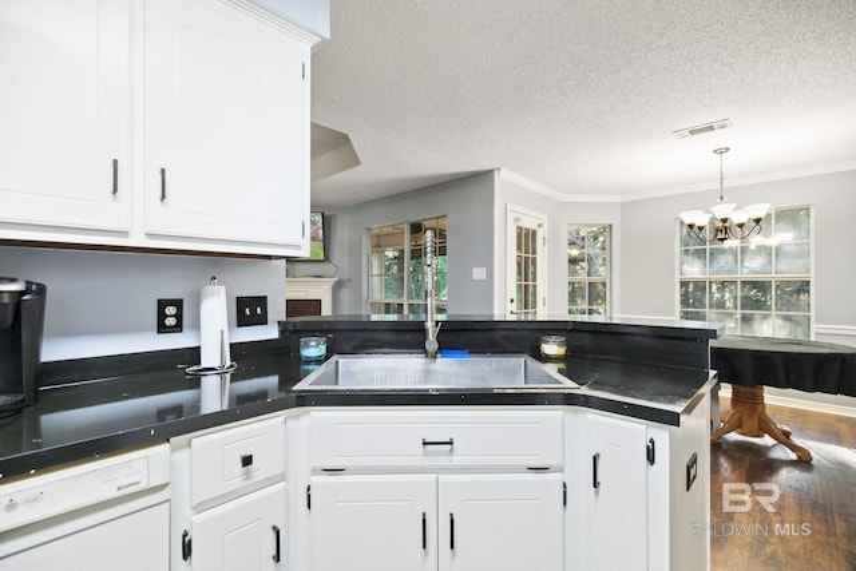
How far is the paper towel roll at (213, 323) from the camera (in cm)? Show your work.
Edge pixels: (212, 280), (215, 368)
True size: about 30.1 cm
Size in the image = sqrt((215 - 212)^2 + (368 - 280)^2) = 88 px
Focal length: about 390 px
Depth = focal length * true size / size in the image = 390 * 30.1 / 88 = 133.4 cm
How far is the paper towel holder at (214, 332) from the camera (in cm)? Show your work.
Edge pixels: (214, 276), (197, 374)
True size: about 34.5 cm
Size in the image = sqrt((214 - 197)^2 + (374 - 276)^2) = 99 px
Depth = focal length * true size / size in the image = 390 * 34.5 / 99 = 135.9 cm
